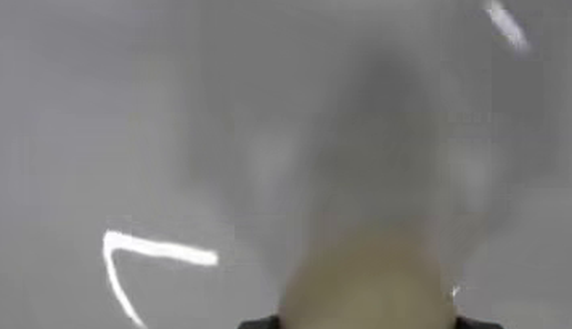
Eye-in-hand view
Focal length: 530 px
point (429,26) depth estimate = 26cm
range point (79,191) to point (44,299) = 5cm
Euclidean distance point (558,53) to point (429,26) = 6cm
lens-to-point (558,53) distance = 25cm
depth to point (264,312) = 27cm
